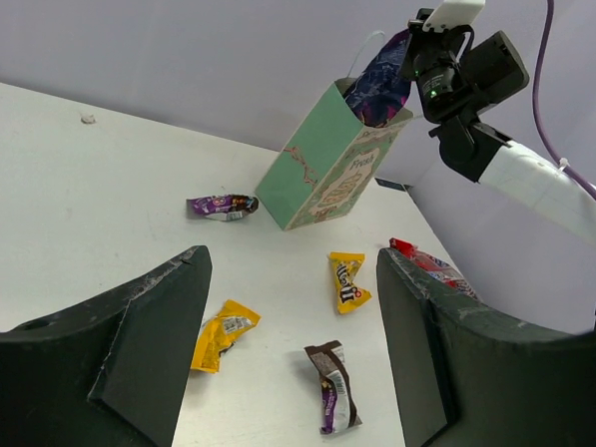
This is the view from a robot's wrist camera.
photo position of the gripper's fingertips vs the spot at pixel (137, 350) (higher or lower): higher
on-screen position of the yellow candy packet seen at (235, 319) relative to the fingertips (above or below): below
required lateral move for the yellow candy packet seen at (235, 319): left
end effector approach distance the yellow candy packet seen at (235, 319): 5.4 inches
